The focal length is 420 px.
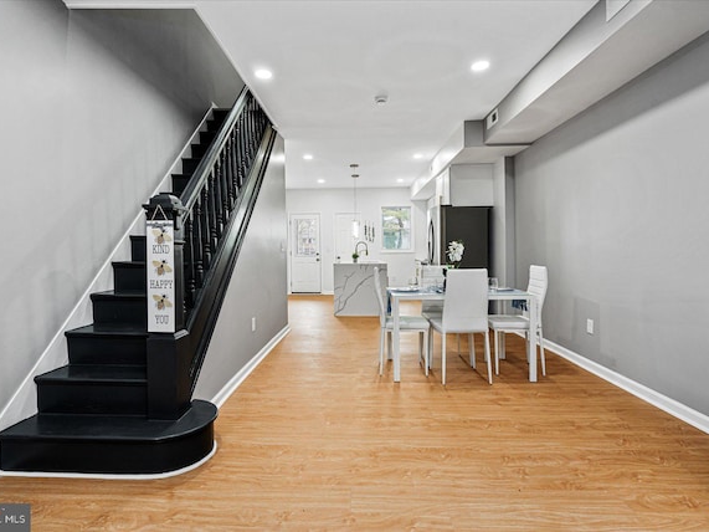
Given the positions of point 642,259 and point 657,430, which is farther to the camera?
point 642,259

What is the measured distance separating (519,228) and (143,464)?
17.0ft

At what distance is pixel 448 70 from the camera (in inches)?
148

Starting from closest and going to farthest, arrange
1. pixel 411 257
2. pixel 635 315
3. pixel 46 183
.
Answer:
1. pixel 46 183
2. pixel 635 315
3. pixel 411 257

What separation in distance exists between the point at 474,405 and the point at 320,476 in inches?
56.7

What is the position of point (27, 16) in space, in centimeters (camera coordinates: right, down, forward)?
(-181, -138, 228)

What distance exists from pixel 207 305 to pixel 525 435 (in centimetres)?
217

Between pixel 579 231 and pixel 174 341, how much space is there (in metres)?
3.82

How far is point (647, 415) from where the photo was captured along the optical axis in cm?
292

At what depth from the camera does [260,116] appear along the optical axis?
185 inches

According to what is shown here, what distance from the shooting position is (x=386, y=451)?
2.38 meters

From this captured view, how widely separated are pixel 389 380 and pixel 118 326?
7.19ft

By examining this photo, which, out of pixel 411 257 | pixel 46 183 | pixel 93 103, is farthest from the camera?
pixel 411 257

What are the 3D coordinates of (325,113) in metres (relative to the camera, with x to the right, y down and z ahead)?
(-0.34, -1.77, 4.89)

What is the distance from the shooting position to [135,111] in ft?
11.0

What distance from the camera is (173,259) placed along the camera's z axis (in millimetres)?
2266

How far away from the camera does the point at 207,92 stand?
487 centimetres

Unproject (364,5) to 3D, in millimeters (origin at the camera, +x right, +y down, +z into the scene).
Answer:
(61, -1670, 2708)

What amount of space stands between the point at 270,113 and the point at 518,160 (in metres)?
3.36

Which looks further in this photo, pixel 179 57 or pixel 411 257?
pixel 411 257

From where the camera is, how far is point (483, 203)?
637cm

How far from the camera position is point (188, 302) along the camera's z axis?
8.74ft
